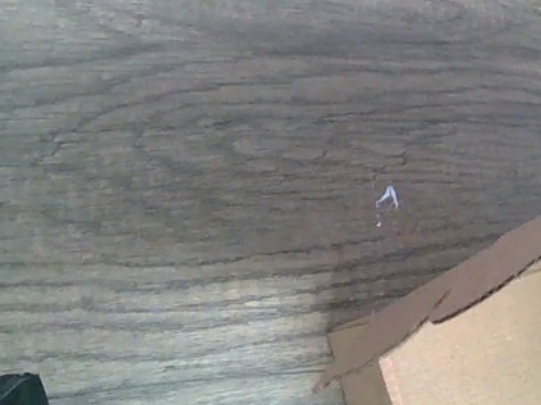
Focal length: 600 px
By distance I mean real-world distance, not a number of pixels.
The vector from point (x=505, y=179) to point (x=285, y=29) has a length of 147 millimeters.
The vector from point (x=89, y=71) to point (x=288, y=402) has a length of 176 millimeters.
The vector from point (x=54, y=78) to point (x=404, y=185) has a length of 177 millimeters.
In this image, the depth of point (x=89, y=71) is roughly 283 millimeters.
